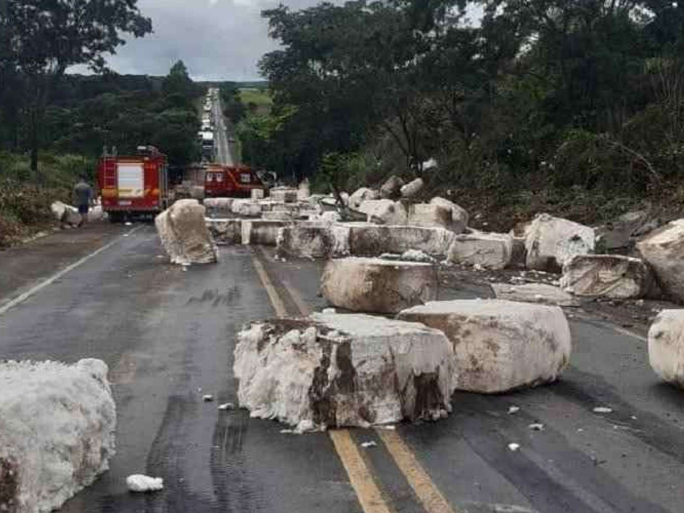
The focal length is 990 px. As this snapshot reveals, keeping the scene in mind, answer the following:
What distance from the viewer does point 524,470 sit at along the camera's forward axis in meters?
5.76

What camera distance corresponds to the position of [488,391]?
25.1ft

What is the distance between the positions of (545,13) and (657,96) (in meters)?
4.91

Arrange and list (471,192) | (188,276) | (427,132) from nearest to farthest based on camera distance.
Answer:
(188,276) → (471,192) → (427,132)

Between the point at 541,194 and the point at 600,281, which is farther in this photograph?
the point at 541,194

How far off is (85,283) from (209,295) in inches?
112

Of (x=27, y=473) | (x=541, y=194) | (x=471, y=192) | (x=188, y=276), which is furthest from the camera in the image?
(x=471, y=192)

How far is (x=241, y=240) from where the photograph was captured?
25.0 m

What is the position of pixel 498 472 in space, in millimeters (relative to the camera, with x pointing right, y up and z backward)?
(877, -1221, -5698)

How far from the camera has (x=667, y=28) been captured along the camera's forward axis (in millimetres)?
30742

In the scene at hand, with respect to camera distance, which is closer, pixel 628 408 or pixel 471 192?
pixel 628 408

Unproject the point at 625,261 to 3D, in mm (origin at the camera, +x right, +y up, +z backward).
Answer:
(3910, -66, -14118)

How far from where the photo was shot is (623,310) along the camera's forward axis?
13206 mm

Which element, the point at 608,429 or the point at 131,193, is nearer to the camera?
the point at 608,429

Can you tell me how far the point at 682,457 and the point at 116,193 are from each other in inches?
1253

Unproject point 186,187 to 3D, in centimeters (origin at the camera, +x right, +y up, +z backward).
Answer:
(-860, 385, -5449)

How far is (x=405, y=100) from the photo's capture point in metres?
42.3

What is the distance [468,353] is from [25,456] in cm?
386

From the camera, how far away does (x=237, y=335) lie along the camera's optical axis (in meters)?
10.2

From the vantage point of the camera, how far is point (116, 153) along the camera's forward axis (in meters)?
40.0

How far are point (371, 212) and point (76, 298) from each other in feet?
50.3

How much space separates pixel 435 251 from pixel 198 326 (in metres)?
10.3

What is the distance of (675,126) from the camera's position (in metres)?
25.3
